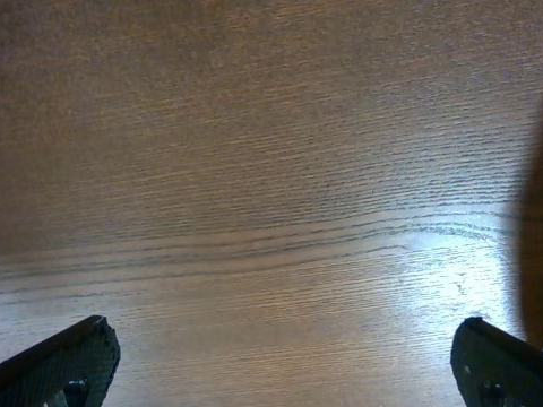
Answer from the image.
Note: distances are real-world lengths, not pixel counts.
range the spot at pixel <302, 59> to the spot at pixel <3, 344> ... 278 mm.
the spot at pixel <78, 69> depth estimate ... 190 mm.
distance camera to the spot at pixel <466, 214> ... 210 mm.
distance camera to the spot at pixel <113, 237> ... 226 mm.
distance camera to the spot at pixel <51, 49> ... 187 mm.
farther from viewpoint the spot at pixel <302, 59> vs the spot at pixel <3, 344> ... The spot at pixel <3, 344>.
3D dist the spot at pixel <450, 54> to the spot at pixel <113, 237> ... 214 mm.
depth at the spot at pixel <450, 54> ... 179 mm.
